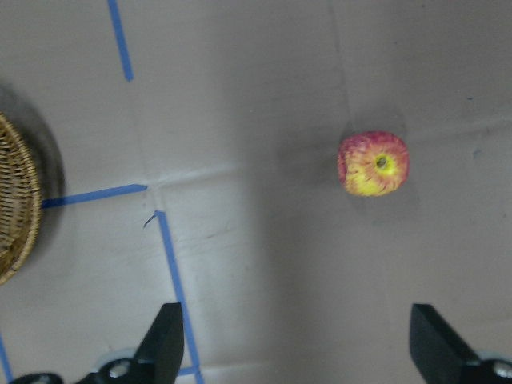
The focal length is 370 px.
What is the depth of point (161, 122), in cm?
44.8
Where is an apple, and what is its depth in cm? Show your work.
Location: (372, 158)
Opposite edges: (338, 163), (409, 163)
Apparent size = 409 - 338 = 71 px
True size ≈ 7.4 cm
Distance from the camera = focal length × true size / apparent size = 370 × 7.4 / 71 = 38.6 cm
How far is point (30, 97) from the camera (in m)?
0.449
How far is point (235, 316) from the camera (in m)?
0.476
